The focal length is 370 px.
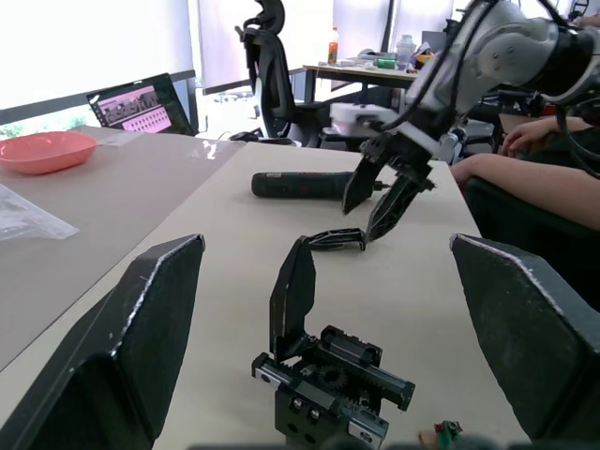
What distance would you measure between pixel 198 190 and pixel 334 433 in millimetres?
433

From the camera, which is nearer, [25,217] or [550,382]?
[550,382]

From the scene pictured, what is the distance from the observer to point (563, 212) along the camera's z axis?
0.55 meters

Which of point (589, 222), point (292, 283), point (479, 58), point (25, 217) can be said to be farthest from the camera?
point (589, 222)

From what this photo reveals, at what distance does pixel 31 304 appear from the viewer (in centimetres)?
32.2

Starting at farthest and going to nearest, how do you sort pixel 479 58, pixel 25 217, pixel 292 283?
pixel 25 217, pixel 479 58, pixel 292 283

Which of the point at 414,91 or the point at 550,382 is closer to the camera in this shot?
the point at 550,382

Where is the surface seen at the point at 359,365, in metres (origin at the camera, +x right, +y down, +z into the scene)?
(0.035, 0.079, 0.207)

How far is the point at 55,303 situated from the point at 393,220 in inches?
12.75

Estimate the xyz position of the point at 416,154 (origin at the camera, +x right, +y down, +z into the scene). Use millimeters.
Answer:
(111, -66, 345)

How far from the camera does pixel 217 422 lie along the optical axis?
0.774ft

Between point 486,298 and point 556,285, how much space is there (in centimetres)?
1.8

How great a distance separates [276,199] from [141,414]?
47.4 cm

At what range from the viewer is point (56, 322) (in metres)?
0.30

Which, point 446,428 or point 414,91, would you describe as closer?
point 446,428

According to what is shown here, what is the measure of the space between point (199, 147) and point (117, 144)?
6.36 inches

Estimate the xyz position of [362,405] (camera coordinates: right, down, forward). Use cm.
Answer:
(3.3, 9.3, 18.8)

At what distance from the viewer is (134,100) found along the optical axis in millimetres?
1000

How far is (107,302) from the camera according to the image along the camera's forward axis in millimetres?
66

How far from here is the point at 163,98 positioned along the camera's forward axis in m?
1.11

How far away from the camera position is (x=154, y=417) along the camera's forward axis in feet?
0.22

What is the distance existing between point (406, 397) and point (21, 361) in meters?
0.27

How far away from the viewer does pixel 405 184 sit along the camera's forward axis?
35.6 cm
